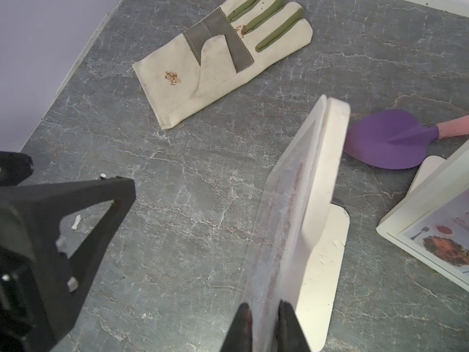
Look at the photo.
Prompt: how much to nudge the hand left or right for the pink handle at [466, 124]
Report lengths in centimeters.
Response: 22.6 cm right.

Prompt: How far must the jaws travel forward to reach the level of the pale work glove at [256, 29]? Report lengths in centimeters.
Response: 36.1 cm or so.

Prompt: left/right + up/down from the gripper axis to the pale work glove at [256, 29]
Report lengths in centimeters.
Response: Go 1.2 cm left and 10.2 cm up.

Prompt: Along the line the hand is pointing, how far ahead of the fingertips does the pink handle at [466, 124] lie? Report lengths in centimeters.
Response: 21.5 cm more.

